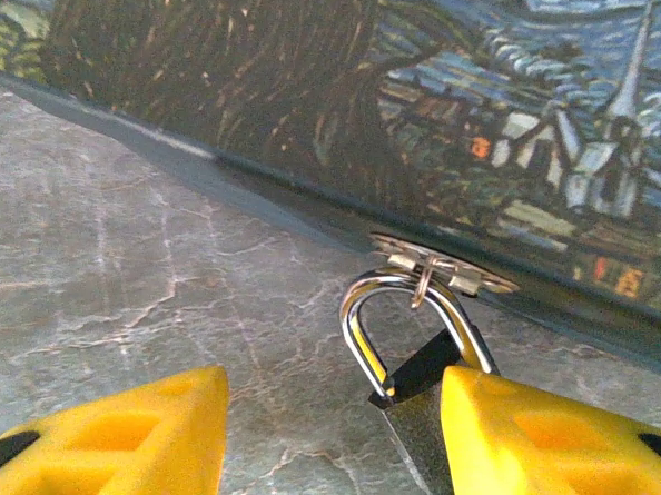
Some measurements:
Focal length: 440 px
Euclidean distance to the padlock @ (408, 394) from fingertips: 1.7 centimetres
